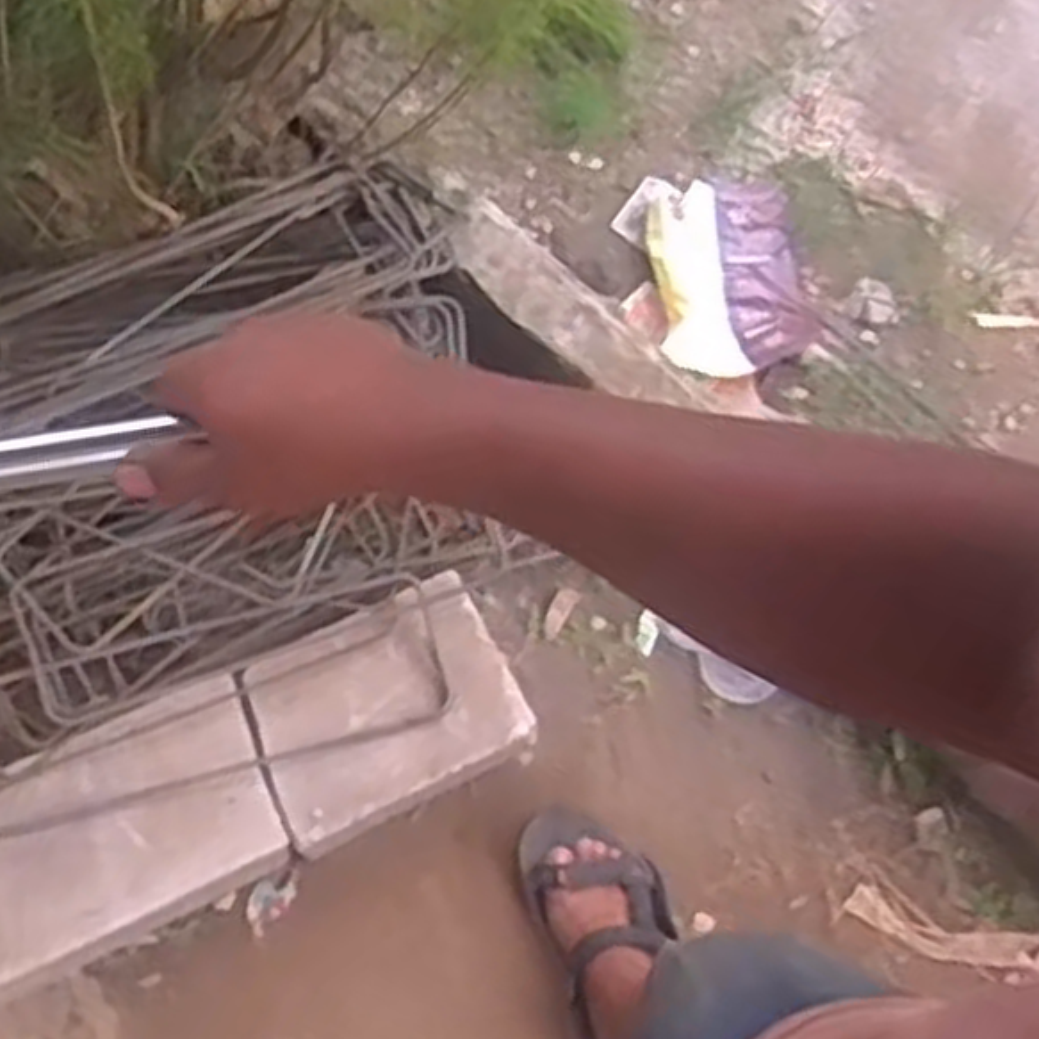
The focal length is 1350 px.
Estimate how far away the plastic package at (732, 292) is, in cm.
167.9
